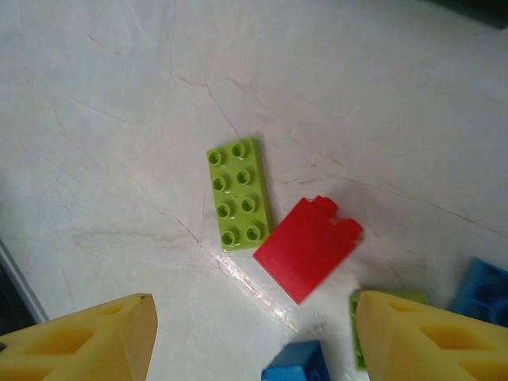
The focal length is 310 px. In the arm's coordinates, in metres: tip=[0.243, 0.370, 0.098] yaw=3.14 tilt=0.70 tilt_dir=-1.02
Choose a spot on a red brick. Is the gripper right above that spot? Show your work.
Red brick: pixel (309, 248)
Going straight down, the gripper lands at: (302, 282)
Gap right in the picture: about 0.003 m
Gap up in the picture: about 0.015 m
Picture right, in the arm's axes = (cos(yaw), sin(yaw)) = (cos(3.14), sin(3.14)) = (-1.000, 0.002)
Picture up, in the arm's axes = (-sin(yaw), cos(yaw)) = (-0.002, -1.000)
Move = gap right * picture right + gap up * picture up = 0.003 * (-1.000, 0.002) + 0.015 * (-0.002, -1.000) = (-0.003, -0.015) m
Target = tip + move = (0.243, 0.370) + (-0.003, -0.015) = (0.240, 0.355) m
Length of the move = sqrt((-0.003)^2 + (-0.015)^2) = 0.015 m
Lined up (within 0.02 m)? 0.015 < 0.02, so yes
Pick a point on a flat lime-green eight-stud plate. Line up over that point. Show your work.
Flat lime-green eight-stud plate: pixel (239, 194)
Going straight down, the gripper lands at: (302, 282)
Gap right in the picture: about -0.041 m
Gap up in the picture: about 0.045 m
Picture right, in the arm's axes = (cos(yaw), sin(yaw)) = (cos(3.14), sin(3.14)) = (-1.000, 0.002)
Picture up, in the arm's axes = (-sin(yaw), cos(yaw)) = (-0.002, -1.000)
Move = gap right * picture right + gap up * picture up = -0.041 * (-1.000, 0.002) + 0.045 * (-0.002, -1.000) = (0.041, -0.045) m
Target = tip + move = (0.243, 0.370) + (0.041, -0.045) = (0.284, 0.325) m
Length of the move = sqrt(0.041^2 + (-0.045)^2) = 0.061 m
Lined up before moving (within 0.02 m)? 0.061 >= 0.02, so no
